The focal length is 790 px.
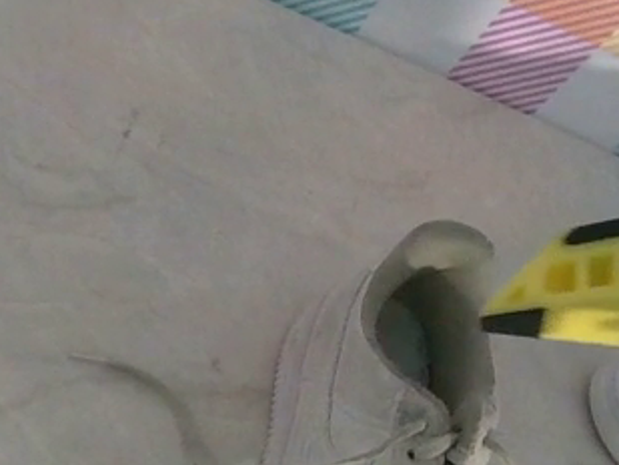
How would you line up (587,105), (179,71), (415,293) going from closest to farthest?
(415,293) → (179,71) → (587,105)

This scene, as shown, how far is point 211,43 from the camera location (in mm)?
565

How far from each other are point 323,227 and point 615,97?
12.84 inches

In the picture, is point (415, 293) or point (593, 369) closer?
point (415, 293)

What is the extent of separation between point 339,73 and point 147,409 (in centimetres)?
32.8

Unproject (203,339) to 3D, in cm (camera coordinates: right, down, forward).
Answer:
(-5.8, 5.8, 42.3)

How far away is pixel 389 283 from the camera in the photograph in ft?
1.265

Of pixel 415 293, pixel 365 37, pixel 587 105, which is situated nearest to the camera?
pixel 415 293

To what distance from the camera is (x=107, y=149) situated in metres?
0.464

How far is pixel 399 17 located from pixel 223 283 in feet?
0.988

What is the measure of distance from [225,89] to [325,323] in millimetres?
213

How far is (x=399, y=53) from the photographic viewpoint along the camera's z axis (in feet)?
2.190

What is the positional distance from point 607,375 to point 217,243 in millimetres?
275

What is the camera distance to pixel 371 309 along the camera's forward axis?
37.2 cm

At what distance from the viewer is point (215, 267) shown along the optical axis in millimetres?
454

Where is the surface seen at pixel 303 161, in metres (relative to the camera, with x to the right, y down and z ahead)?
(-0.005, -0.047, 0.540)

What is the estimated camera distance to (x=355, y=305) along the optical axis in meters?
0.375

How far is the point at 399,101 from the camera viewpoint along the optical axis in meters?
0.632

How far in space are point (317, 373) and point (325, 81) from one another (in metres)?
0.283

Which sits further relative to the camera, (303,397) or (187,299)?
(187,299)

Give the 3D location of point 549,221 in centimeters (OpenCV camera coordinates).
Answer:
(18.5, -0.7, 63.7)

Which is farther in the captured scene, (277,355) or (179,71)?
(179,71)

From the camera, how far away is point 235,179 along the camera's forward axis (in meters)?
0.501
